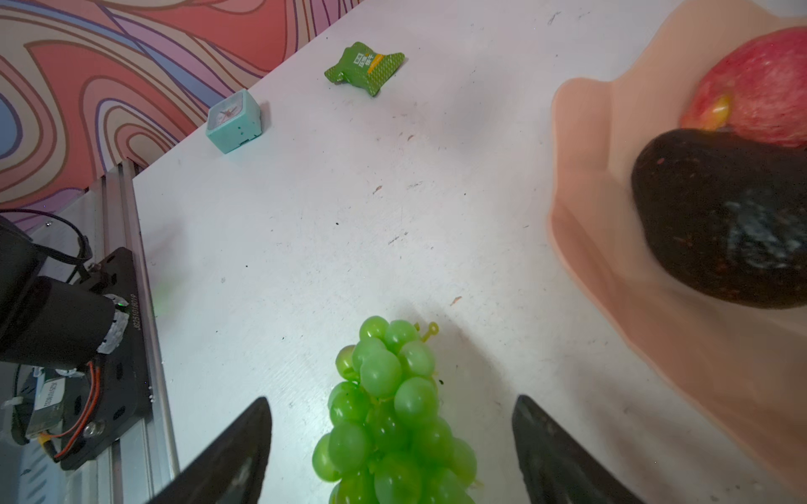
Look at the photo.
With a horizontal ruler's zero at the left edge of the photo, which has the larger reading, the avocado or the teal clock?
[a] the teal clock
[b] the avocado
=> b
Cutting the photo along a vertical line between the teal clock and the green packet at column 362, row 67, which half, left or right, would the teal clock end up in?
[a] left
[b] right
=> a
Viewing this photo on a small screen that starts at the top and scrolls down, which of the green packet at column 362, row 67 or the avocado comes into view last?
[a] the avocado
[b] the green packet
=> a
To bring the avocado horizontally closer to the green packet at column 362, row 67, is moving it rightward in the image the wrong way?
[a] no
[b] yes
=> b
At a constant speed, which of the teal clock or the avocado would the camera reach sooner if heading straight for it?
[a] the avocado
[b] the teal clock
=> a
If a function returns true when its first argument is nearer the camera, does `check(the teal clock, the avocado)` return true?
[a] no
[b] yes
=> a
